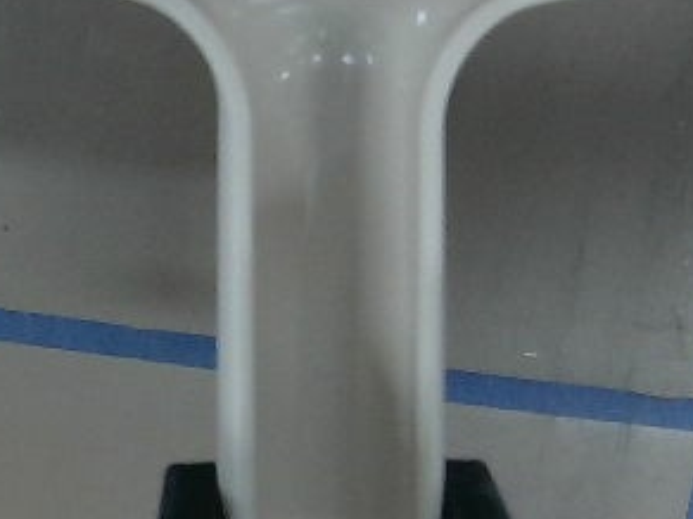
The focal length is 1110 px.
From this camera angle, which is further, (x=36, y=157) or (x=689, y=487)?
(x=689, y=487)

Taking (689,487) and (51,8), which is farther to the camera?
(689,487)

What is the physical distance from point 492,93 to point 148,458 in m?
0.14

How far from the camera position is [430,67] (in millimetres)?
153

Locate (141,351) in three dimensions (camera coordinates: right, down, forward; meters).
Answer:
(-0.059, 0.027, 0.315)

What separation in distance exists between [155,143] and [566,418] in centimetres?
14.1

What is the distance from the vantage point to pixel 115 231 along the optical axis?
307 millimetres

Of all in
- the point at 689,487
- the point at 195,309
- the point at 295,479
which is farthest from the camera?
the point at 689,487

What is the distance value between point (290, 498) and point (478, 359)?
0.573ft

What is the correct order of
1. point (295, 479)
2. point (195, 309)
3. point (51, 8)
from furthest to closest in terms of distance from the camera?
1. point (195, 309)
2. point (51, 8)
3. point (295, 479)

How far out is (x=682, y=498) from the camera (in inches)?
13.14

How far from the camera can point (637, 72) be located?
30.4cm

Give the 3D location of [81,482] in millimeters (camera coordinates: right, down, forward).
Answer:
(-78, 66, 323)

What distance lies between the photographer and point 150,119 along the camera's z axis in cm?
30.0

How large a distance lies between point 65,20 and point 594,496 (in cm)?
20.3

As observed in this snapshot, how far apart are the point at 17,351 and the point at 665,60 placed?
0.20 metres

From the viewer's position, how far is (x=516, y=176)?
1.015 ft

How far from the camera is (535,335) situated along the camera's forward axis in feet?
1.05

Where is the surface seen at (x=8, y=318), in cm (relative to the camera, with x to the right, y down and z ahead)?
(-9.7, 1.7, 31.1)

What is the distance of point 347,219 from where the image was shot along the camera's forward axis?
15.5 centimetres

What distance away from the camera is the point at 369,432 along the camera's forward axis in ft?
0.50

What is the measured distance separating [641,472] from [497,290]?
0.07m
